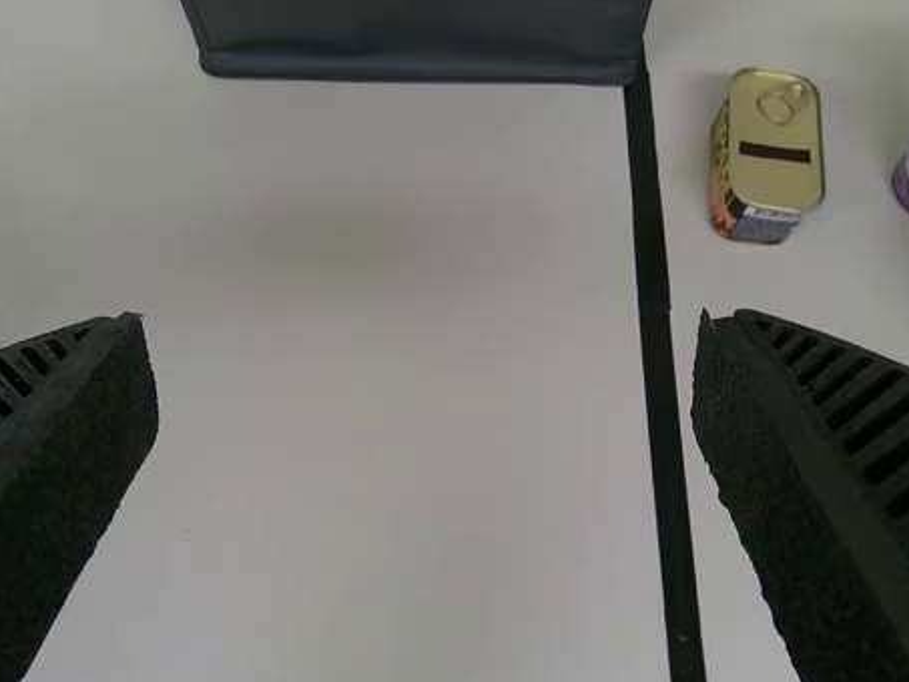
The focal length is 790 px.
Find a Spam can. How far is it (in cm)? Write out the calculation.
Location: (767, 133)
Opposite edges: (767, 71), (767, 243)
Span in pixels = 243 - 71 = 172 px
Physical span ≈ 10.9 cm
Distance = focal length * physical span / span in pixels = 790 * 10.9 / 172 = 50.1 cm
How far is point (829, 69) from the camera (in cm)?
55.0
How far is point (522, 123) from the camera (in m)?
0.524
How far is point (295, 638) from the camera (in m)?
0.391
